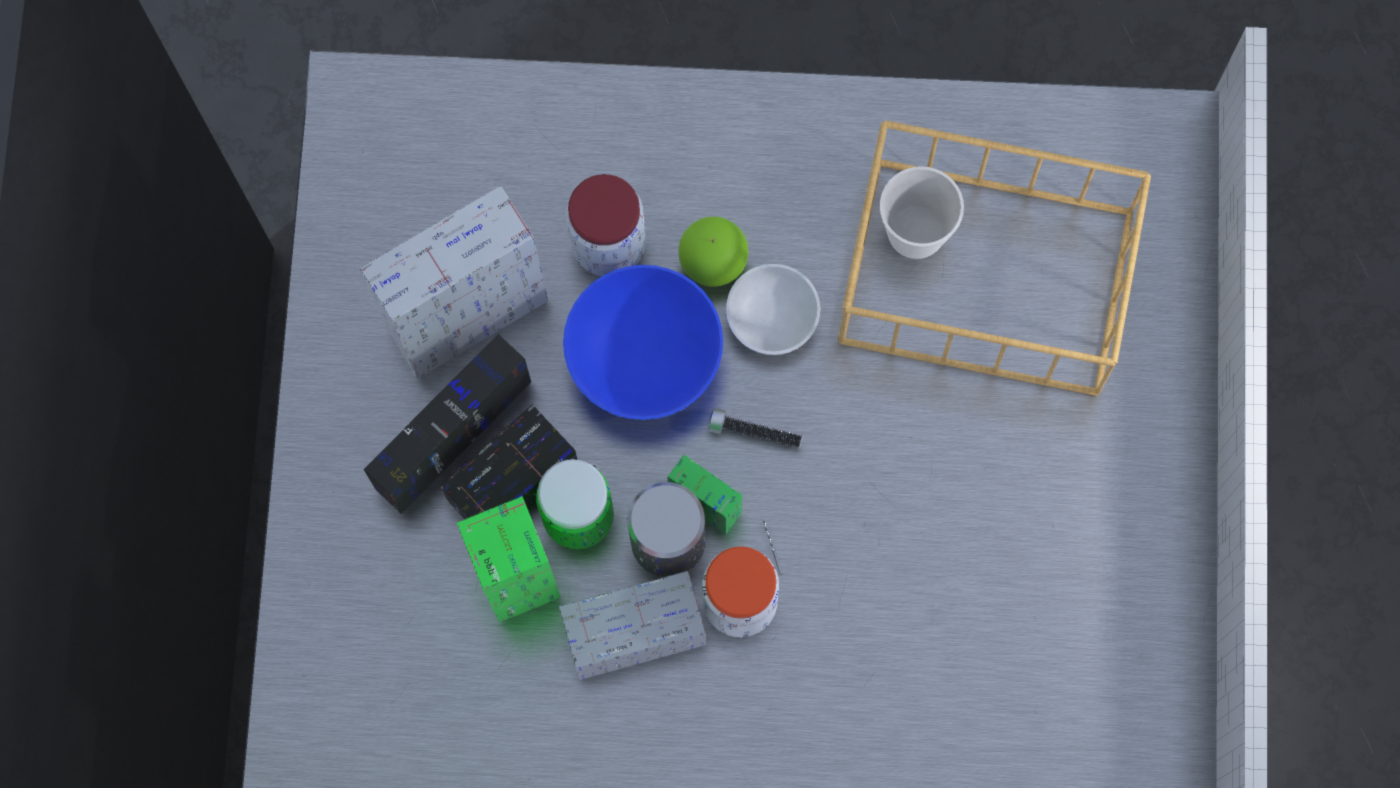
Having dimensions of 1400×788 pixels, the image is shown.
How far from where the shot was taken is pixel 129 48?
268.9 centimetres

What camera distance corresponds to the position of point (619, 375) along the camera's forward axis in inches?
106.50

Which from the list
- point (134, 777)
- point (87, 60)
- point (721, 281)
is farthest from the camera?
point (134, 777)

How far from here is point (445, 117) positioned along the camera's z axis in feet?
9.119

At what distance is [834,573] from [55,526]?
751 millimetres

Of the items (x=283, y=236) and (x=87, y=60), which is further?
(x=283, y=236)

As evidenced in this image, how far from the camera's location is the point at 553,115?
9.117 feet

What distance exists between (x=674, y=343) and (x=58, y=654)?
2.214 feet

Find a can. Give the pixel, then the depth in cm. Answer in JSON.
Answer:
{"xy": [666, 529], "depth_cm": 255.8}

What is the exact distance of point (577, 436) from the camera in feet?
8.839

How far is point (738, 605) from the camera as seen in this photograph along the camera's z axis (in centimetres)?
253.6

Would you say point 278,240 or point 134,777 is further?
point 278,240

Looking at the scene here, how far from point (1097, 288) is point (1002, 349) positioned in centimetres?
17.1

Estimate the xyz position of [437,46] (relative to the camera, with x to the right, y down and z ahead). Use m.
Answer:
(-0.351, -0.465, 3.596)

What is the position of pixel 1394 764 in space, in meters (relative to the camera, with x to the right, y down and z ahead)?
(0.865, 0.461, 3.348)

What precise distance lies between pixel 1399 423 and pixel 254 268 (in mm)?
1477

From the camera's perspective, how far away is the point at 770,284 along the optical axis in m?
2.722

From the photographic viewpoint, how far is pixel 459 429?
2617 millimetres
